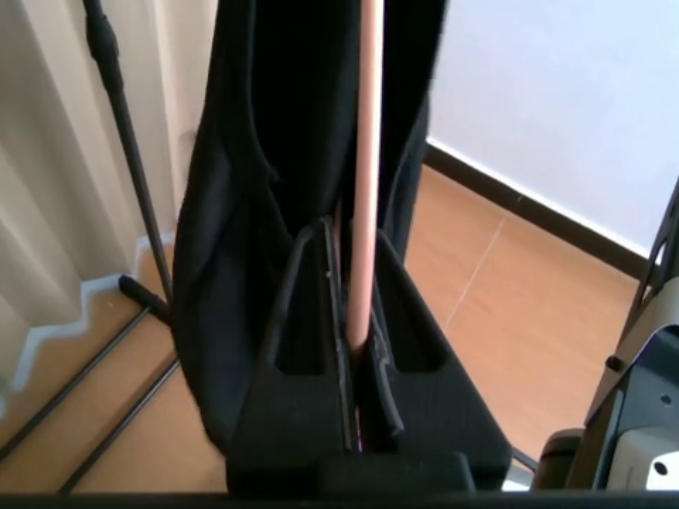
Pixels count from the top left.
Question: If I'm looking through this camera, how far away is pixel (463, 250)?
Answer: 1501 mm.

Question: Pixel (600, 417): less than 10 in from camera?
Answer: nope

